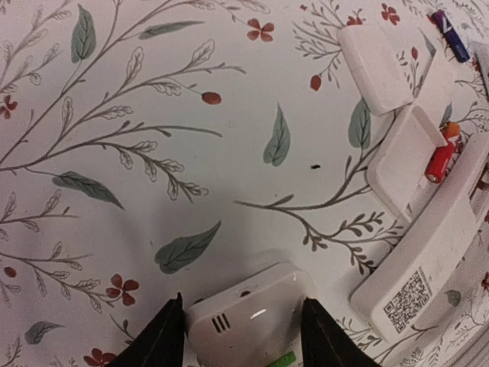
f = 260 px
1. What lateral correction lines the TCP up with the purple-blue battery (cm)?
Right 14.8 cm.
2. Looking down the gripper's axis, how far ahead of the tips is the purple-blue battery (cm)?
10.2 cm.
